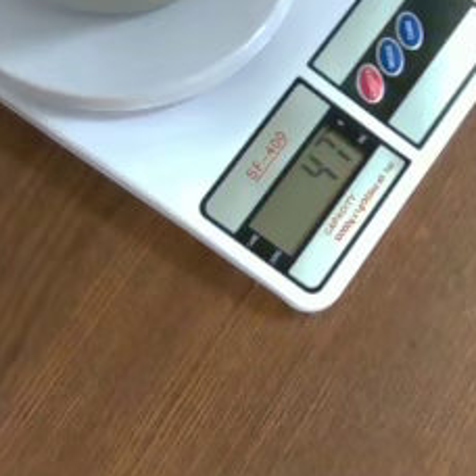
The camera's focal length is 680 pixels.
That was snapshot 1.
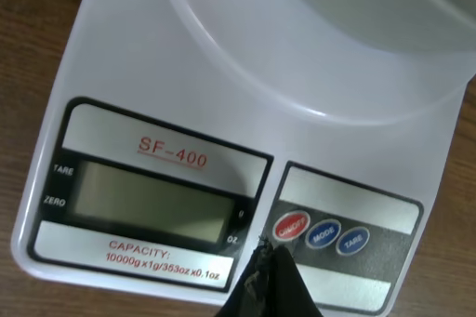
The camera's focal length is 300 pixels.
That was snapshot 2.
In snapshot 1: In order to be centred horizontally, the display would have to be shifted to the left.
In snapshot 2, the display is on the left.
